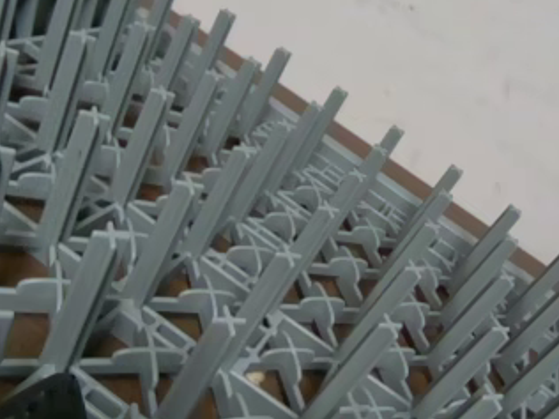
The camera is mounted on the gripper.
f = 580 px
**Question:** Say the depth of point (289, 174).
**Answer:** 17.9 inches

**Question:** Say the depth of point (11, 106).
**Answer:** 14.4 inches

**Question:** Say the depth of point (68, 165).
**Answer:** 11.0 inches

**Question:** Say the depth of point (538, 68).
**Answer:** 20.9 inches

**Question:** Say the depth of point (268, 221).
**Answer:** 15.7 inches

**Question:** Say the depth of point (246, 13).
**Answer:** 24.8 inches

